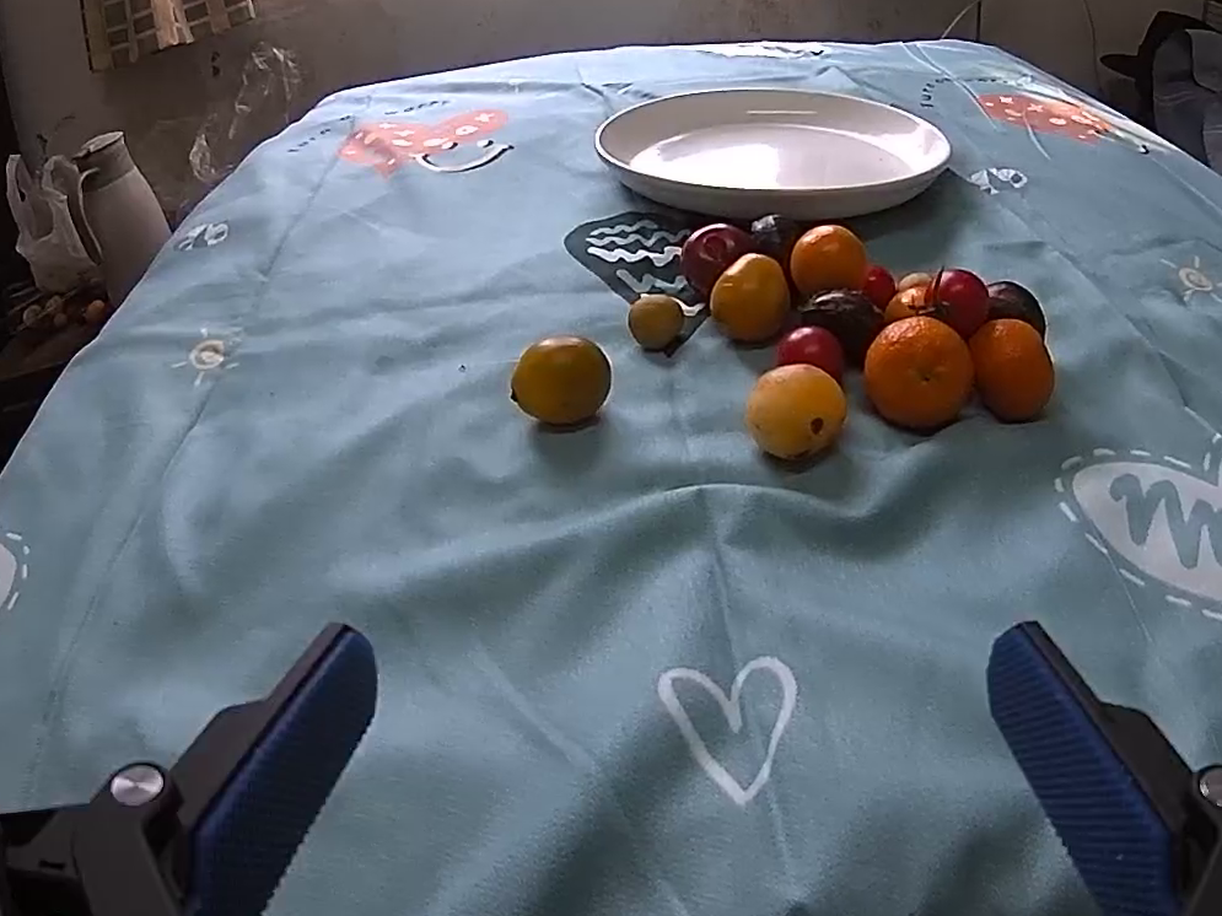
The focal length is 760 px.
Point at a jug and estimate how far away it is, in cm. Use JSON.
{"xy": [116, 211], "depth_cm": 83.2}
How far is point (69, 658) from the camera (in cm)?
20.1
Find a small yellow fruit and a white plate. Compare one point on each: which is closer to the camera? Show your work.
Small yellow fruit: at (798, 411), depth ~ 28.4 cm
White plate: at (730, 151), depth ~ 54.7 cm
Depths: 28.4 < 54.7
Closer: small yellow fruit
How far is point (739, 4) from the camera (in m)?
1.228
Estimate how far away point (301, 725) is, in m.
0.084
